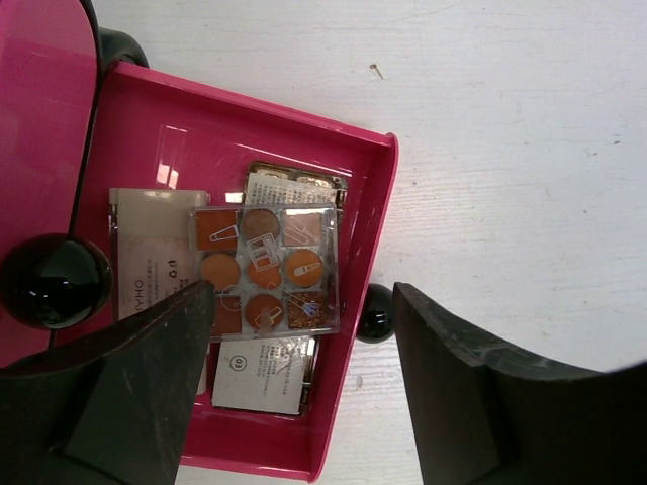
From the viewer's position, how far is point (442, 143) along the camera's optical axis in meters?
0.226

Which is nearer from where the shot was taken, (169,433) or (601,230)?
(169,433)

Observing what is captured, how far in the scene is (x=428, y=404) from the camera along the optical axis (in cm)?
10.3

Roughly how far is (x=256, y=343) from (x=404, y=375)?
0.095 m

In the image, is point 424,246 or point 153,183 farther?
point 424,246

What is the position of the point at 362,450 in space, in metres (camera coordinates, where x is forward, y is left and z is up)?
(0.234, -0.028, -0.121)

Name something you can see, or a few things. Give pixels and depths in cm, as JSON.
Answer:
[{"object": "square palette", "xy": [265, 271], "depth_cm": 20.0}, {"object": "open pink drawer", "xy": [254, 132], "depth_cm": 20.9}]

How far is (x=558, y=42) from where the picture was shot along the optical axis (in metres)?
0.228

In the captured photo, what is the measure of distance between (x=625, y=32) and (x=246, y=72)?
22.1 cm

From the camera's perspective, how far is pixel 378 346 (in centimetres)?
23.1

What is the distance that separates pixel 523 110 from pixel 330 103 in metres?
0.113

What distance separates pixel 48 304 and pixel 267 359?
113mm

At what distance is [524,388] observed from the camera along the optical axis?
0.180ft

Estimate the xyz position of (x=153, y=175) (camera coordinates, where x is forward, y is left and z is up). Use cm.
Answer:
(20.5, 8.5, 3.7)

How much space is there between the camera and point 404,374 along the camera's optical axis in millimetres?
131

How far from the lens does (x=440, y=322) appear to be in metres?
0.100

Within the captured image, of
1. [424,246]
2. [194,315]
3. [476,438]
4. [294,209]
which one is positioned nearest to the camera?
[476,438]

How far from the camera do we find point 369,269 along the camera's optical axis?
0.191 meters
